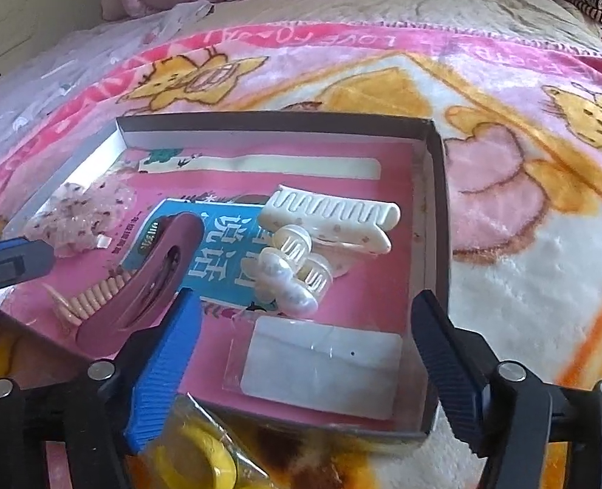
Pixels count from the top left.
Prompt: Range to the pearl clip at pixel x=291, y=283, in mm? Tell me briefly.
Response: Its depth is about 181 millimetres.

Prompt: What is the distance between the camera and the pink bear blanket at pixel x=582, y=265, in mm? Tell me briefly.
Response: 185 millimetres or so.

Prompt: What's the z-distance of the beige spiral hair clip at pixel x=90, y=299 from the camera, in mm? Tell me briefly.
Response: I'd say 197 millimetres.

